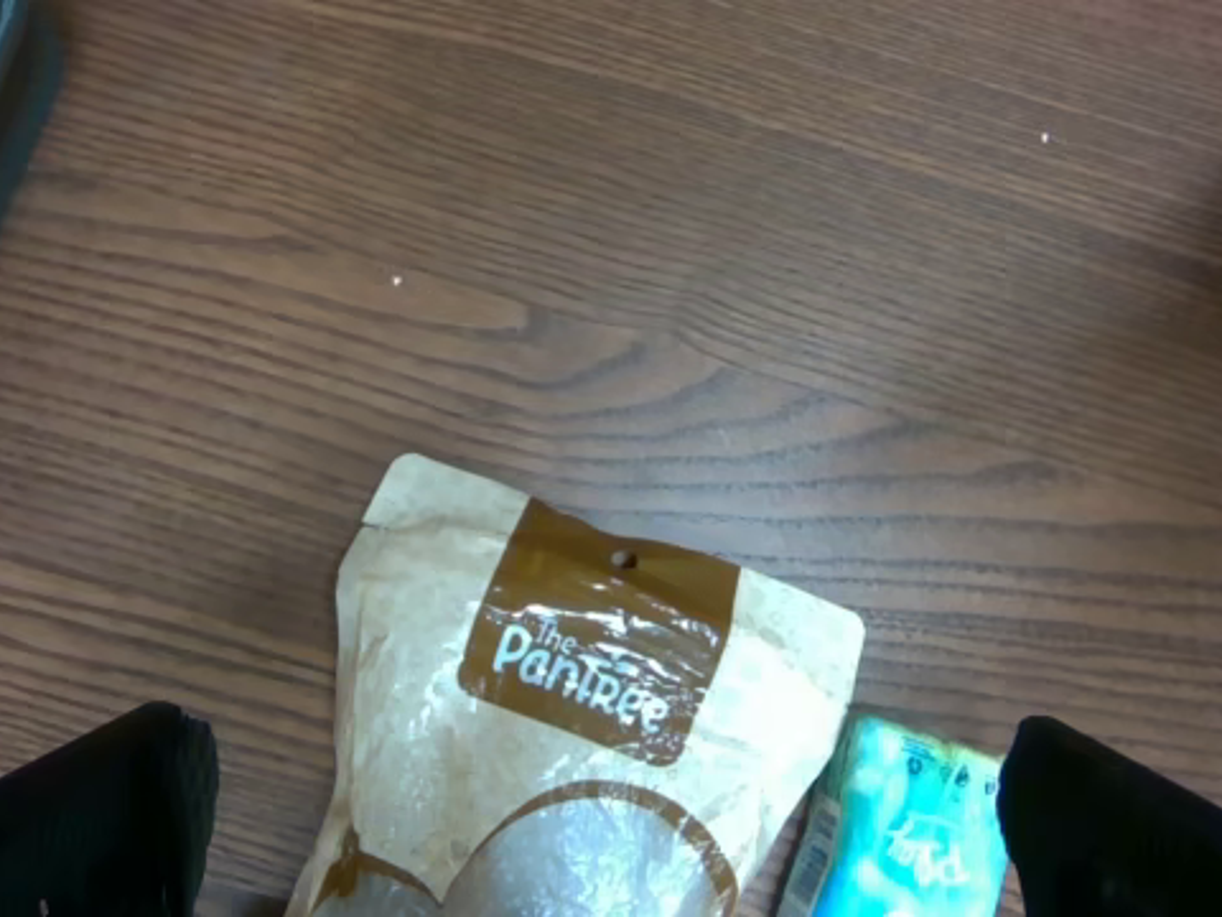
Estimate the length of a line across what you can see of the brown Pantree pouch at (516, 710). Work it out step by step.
Real span ≈ 14.1 cm
Edge pixels: (340, 684), (829, 758)
Apparent span = √((829 − 340)² + (758 − 684)²) = 495 px
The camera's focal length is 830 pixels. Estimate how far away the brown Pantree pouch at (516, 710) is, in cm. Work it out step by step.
Distance from the camera = focal length × real span ÷ apparent span = 830 × 14.1 ÷ 495 = 23.6 cm
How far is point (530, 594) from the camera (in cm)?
23.1
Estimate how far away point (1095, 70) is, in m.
0.31
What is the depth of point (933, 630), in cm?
26.9
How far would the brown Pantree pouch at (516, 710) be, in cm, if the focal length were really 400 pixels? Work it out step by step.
Distance from the camera = focal length × real span ÷ apparent span = 400 × 14.1 ÷ 495 = 11.4 cm
